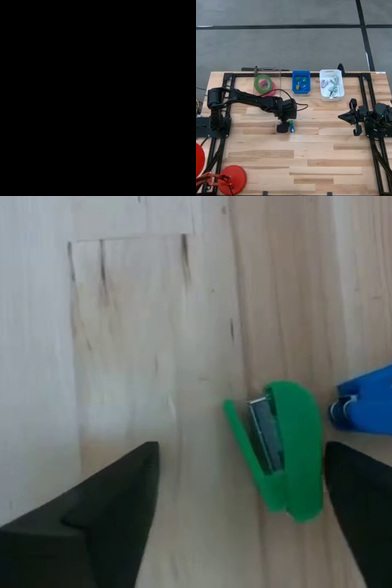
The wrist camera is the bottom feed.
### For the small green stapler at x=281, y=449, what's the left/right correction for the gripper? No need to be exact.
0.01 meters to the right

